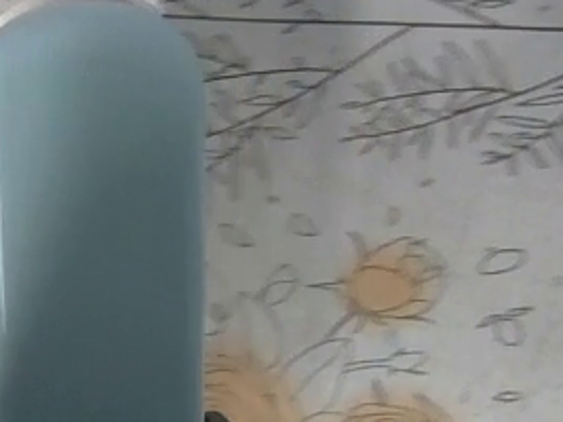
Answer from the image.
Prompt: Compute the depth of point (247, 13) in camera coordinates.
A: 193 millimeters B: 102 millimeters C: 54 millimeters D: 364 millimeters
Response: A

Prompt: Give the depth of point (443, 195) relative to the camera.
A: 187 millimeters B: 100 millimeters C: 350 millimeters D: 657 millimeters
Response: A

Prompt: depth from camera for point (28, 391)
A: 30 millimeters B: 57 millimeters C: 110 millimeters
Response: C

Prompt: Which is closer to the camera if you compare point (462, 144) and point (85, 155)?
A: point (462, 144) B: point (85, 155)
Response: B

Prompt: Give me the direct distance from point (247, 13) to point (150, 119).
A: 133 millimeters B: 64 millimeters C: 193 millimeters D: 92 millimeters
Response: D

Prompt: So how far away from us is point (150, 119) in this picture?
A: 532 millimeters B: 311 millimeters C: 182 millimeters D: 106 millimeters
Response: D

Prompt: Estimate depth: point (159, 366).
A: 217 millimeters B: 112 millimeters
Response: B

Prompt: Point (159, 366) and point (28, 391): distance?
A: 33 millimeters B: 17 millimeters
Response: B

